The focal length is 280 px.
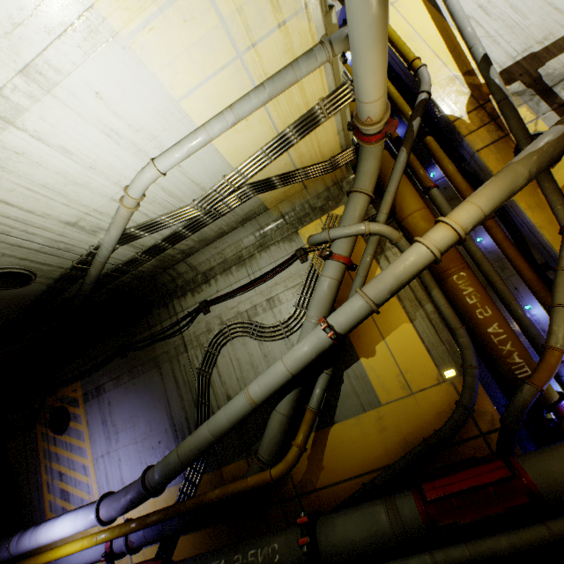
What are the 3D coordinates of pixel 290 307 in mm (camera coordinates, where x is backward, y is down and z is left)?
(-6965, 620, -207)

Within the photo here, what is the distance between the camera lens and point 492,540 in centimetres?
374

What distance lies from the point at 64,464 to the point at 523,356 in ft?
39.2

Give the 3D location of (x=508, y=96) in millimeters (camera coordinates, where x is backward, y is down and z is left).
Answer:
(-5789, -3808, -4658)

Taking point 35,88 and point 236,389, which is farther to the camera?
point 236,389

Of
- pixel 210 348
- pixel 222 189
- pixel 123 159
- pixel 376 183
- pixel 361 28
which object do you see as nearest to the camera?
pixel 361 28

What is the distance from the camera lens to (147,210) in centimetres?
557

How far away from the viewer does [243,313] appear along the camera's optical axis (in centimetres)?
735

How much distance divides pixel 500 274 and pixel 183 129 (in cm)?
680

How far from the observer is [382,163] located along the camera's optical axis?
661cm

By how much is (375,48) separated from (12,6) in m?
3.95

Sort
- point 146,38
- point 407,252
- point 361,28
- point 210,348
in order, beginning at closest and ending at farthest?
point 146,38 → point 361,28 → point 407,252 → point 210,348

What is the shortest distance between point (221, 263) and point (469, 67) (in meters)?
7.69

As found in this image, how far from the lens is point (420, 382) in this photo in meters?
5.76

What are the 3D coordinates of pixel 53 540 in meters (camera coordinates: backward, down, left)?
(-6.57, 6.03, 5.33)

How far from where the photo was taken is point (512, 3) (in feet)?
21.7

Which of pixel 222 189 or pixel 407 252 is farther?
pixel 222 189

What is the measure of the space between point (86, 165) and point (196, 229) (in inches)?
102

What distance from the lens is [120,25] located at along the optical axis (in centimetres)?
300

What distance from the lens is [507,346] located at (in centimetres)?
519

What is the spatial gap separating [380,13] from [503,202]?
361 centimetres

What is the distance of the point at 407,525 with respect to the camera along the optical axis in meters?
4.36

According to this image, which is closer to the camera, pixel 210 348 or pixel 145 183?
pixel 145 183
